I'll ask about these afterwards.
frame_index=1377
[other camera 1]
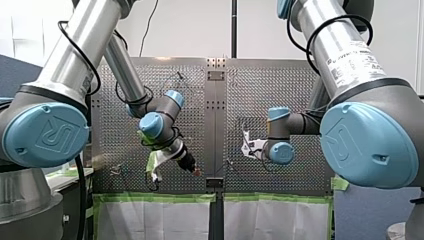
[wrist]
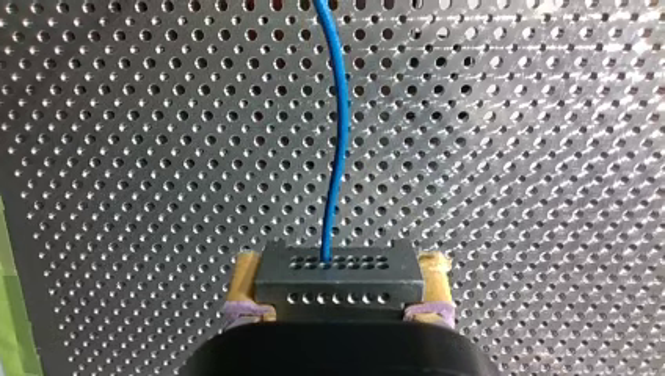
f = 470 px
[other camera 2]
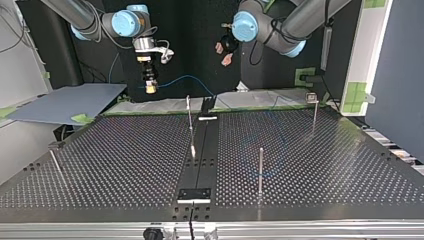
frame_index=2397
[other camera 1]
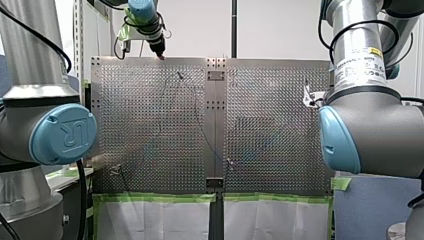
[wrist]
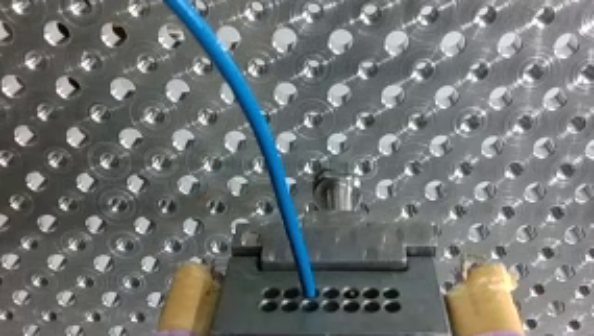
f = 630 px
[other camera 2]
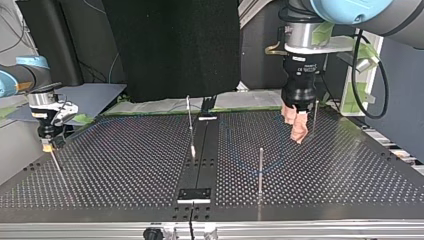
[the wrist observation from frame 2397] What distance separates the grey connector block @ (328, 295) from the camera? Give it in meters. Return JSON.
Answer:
{"answer_m": 0.114}
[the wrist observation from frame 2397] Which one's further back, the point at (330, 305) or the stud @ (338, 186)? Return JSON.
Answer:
{"answer": "stud @ (338, 186)"}
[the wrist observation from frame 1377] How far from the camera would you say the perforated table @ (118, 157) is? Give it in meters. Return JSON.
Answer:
{"answer_m": 0.395}
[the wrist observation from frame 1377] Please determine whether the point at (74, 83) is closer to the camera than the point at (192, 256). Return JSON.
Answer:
{"answer": true}
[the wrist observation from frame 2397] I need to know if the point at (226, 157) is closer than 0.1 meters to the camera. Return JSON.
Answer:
{"answer": false}
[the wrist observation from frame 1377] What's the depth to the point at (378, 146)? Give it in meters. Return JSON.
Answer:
{"answer_m": 0.376}
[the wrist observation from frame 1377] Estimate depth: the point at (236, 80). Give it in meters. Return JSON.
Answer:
{"answer_m": 0.364}
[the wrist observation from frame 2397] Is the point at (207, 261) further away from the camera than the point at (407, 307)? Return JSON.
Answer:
{"answer": true}
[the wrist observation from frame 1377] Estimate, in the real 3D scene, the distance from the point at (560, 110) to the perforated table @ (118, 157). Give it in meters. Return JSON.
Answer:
{"answer_m": 0.353}
